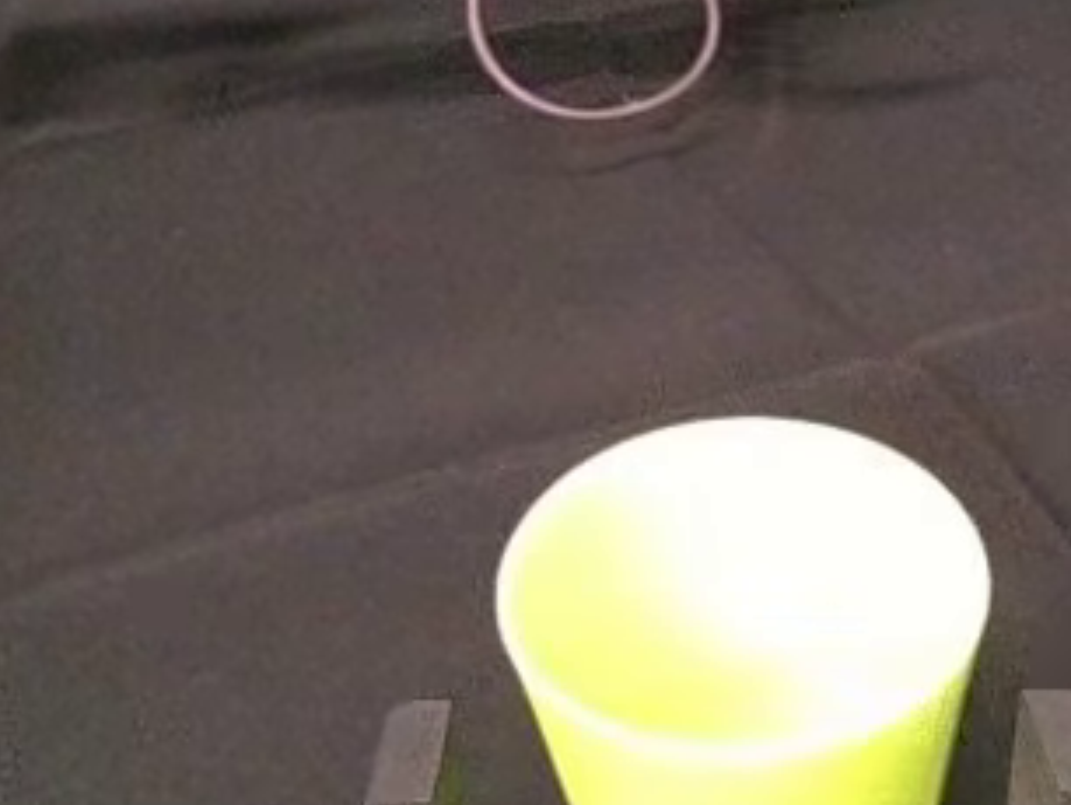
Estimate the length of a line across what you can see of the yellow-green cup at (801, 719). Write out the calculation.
Physical size ≈ 5.0 cm
Edge pixels: (537, 719), (957, 719)
Size in the image = 957 − 537 = 420 px
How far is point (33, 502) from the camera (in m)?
0.341
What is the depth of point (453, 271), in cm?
41.8
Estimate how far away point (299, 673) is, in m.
0.284
